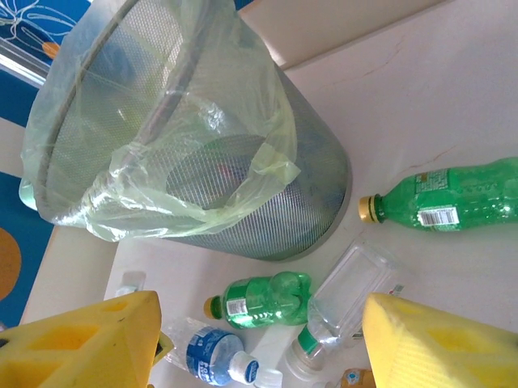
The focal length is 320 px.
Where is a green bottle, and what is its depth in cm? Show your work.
Position in the image: (457, 198)
Opposite edges: (436, 171), (445, 231)
Size in the image = sqrt((445 - 436)^2 + (231 - 171)^2) = 61 px
True size: about 5.7 cm
Depth = focal length * true size / size in the image = 320 * 5.7 / 61 = 29.9 cm
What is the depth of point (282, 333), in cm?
40.1
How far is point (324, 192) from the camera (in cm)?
36.3
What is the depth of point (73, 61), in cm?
37.1
